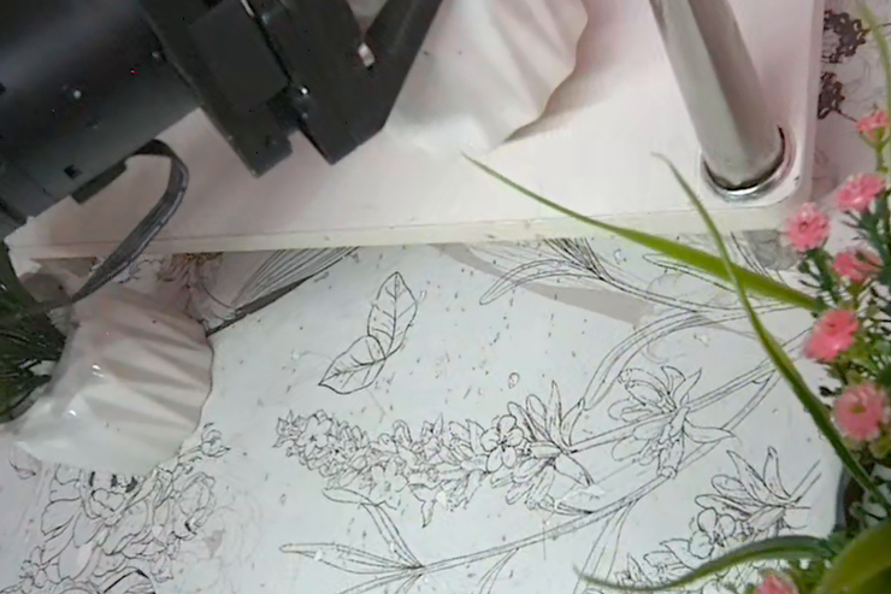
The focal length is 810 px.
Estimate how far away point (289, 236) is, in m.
0.367
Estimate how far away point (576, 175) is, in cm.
30.3
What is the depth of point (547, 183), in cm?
30.8
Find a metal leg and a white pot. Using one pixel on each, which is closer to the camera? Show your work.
Metal leg: at (745, 148), depth: about 25.2 cm
White pot: at (119, 409), depth: about 40.6 cm
Comparison: 25.2 < 40.6
Answer: metal leg
